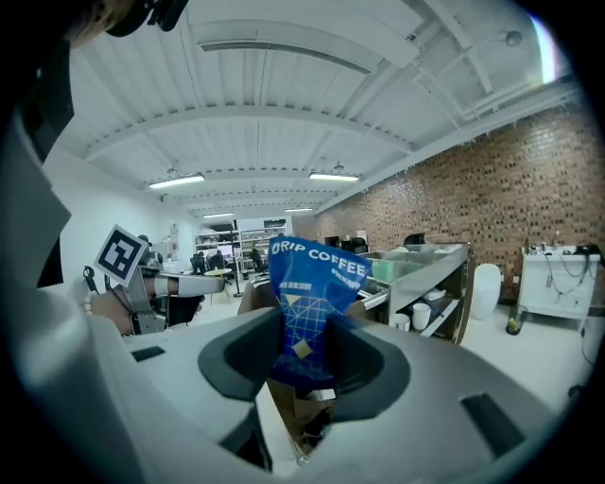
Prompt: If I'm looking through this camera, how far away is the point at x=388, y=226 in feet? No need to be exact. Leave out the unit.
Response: 10

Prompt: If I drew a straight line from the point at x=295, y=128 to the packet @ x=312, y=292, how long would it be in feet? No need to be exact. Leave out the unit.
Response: 8

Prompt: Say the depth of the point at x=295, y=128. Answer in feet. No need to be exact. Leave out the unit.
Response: 6

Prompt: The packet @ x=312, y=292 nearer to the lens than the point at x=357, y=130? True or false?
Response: true

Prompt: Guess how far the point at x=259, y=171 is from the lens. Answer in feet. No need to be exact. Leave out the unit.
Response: 9

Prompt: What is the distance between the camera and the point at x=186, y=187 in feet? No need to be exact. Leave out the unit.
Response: 10

